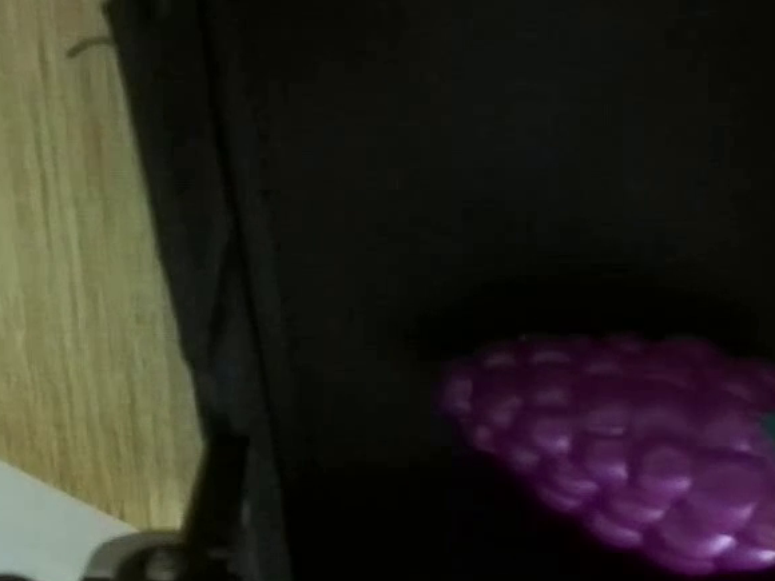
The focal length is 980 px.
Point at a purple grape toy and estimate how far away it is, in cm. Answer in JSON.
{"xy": [626, 457], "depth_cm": 18.6}
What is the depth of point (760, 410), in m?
0.185
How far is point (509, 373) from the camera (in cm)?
19.8
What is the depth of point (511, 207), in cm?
20.9
